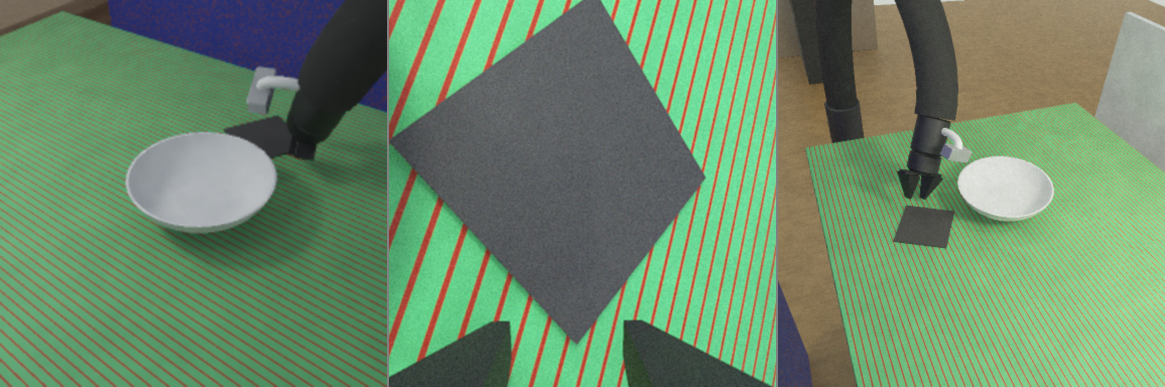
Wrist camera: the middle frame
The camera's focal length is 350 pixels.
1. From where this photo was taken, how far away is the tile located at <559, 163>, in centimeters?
About 13 cm.
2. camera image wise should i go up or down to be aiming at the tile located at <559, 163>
Up.
